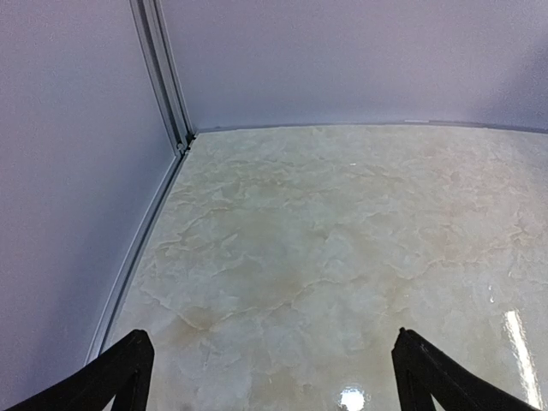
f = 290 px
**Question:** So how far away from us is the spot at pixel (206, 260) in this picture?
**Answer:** Roughly 25.1 cm.

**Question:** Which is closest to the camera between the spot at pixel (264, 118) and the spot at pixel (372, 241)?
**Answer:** The spot at pixel (372, 241).

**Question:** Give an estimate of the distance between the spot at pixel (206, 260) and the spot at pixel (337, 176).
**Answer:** Roughly 16.5 cm.

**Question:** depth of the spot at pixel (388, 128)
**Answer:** Roughly 38.0 cm.

